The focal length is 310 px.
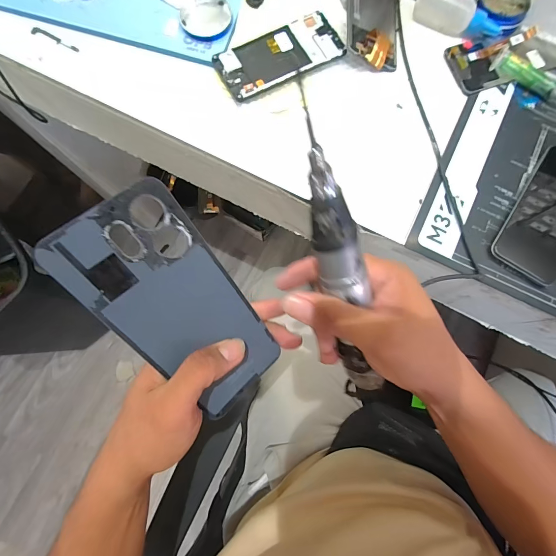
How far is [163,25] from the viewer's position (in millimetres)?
408

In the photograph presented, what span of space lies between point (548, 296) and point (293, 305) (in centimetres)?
31.7

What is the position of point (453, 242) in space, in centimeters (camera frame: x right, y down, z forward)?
(20.0, -4.0, 34.6)

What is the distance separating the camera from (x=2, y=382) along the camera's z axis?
42.66 inches

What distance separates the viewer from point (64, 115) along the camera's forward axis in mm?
487

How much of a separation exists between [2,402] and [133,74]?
117.7cm

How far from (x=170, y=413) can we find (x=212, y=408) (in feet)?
0.162

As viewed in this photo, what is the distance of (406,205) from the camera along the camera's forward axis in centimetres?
36.4

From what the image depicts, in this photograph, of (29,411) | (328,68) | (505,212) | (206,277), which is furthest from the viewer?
(29,411)

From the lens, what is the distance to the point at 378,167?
0.380 meters

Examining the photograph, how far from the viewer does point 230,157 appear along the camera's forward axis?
38.2 cm

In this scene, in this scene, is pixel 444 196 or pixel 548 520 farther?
pixel 444 196

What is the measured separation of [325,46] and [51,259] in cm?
39.7

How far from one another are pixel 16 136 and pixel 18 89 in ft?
1.559

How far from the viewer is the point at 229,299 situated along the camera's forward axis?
219 millimetres

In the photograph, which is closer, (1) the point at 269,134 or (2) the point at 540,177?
(1) the point at 269,134

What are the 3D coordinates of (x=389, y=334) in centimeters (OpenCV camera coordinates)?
(7.0, 3.5, 18.8)

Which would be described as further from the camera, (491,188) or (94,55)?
(94,55)

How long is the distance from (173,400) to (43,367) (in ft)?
3.833

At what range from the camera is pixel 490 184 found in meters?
0.360

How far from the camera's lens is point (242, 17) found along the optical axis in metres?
0.407

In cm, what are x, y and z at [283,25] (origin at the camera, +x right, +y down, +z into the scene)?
(0.8, -31.1, 40.3)

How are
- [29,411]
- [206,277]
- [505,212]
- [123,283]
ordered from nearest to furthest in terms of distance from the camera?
[123,283]
[206,277]
[505,212]
[29,411]
